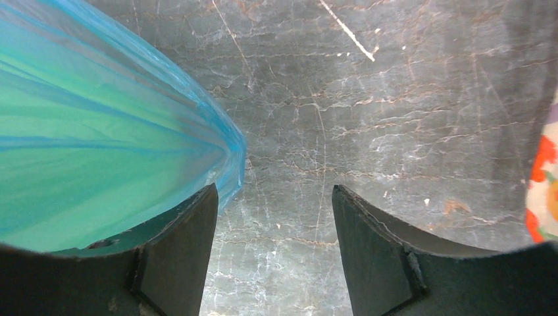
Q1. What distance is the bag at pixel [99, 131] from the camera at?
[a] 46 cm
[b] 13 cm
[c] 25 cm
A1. [c]

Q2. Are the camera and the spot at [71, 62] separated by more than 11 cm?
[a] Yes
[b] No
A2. [a]

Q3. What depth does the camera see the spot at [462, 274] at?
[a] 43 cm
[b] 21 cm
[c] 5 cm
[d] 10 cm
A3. [c]

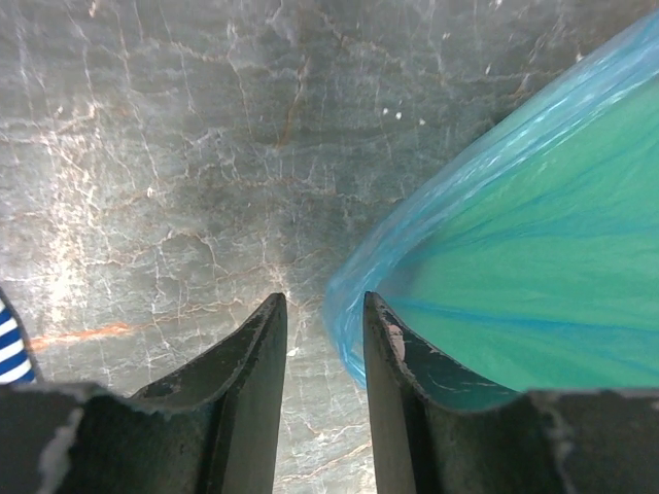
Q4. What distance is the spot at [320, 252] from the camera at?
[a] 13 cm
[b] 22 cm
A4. [b]

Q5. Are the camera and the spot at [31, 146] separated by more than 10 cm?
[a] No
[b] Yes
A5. [b]

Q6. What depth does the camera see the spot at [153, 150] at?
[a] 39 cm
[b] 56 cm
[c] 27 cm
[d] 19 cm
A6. [d]

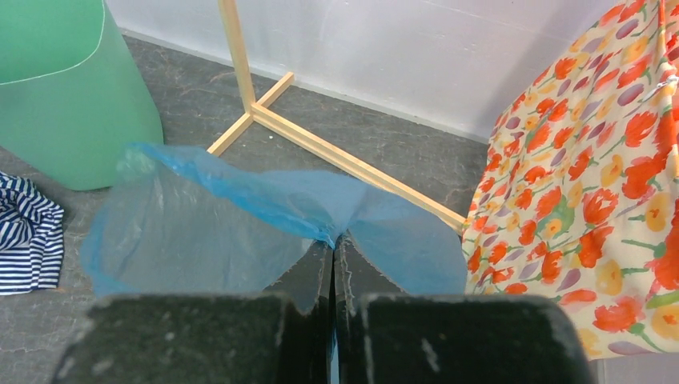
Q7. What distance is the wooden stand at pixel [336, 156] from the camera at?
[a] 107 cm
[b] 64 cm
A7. [b]

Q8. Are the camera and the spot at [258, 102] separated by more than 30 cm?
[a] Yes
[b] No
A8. [a]

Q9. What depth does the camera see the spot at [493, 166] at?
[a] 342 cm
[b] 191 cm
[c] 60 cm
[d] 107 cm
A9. [c]

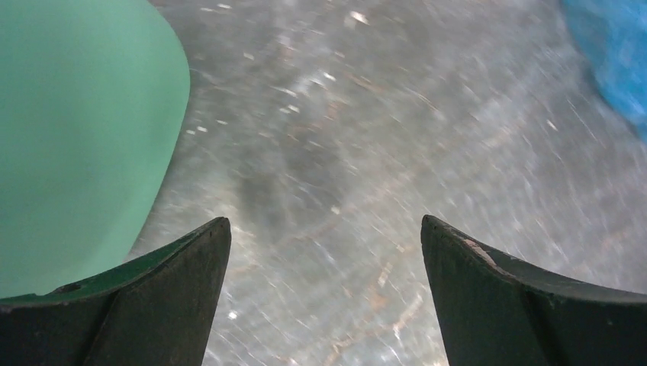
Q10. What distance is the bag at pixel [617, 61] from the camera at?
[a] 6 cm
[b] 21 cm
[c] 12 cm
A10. [b]

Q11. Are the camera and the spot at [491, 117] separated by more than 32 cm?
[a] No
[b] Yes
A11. [a]

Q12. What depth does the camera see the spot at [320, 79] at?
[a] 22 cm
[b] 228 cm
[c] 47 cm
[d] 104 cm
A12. [a]

